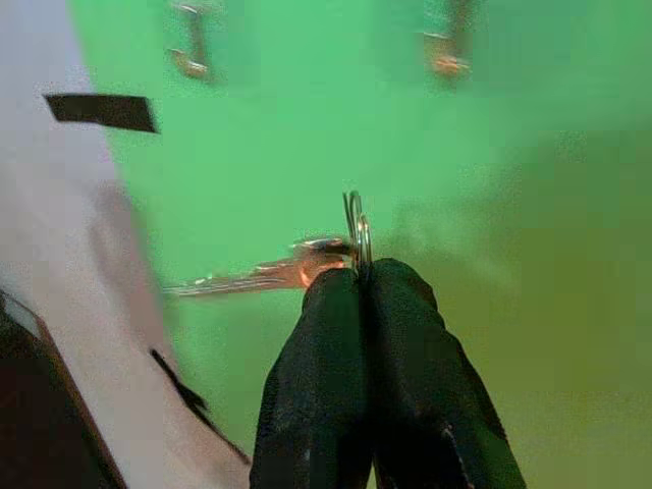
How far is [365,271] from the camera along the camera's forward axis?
98mm

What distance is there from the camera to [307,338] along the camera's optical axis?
0.070m

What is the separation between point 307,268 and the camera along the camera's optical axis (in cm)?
11.6

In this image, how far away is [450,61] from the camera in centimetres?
10.6

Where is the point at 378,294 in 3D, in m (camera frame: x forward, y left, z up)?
(0.083, -0.011, -0.011)

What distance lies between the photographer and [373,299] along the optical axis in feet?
0.277

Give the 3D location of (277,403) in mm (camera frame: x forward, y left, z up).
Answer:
(64, 7, -25)

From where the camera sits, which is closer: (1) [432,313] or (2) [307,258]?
(1) [432,313]

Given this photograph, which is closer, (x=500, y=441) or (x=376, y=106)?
(x=500, y=441)

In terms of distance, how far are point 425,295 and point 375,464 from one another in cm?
3.4

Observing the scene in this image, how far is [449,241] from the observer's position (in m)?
0.126

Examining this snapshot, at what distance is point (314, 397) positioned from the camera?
6.0cm

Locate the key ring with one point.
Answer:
(354, 226)

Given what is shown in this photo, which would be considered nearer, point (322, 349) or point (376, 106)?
point (322, 349)

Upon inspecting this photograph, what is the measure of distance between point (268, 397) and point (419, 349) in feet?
0.084

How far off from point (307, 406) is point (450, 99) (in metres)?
0.089

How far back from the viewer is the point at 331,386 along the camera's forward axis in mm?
61

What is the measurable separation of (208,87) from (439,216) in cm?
10.0
